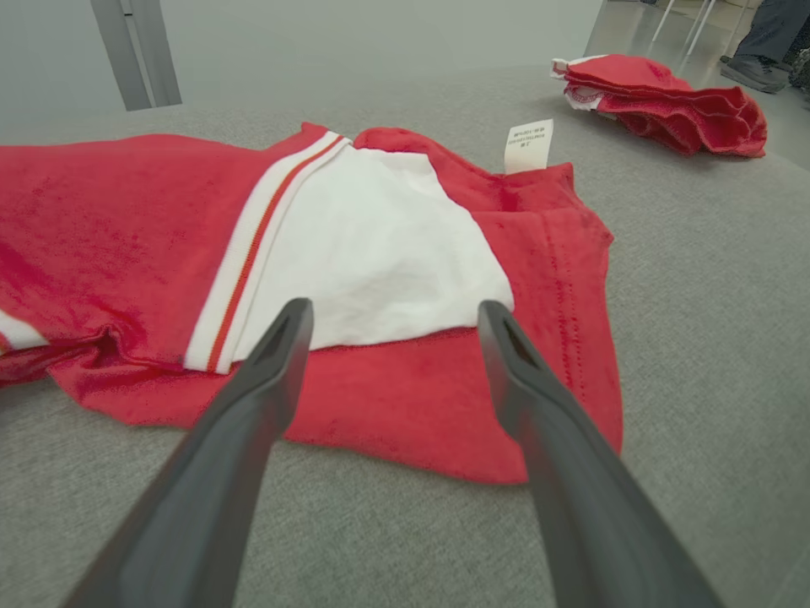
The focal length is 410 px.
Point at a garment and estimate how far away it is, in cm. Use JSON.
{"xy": [628, 87], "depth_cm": 33.5}
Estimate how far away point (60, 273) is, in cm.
14.8
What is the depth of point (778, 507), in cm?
16.0
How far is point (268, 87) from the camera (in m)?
0.66
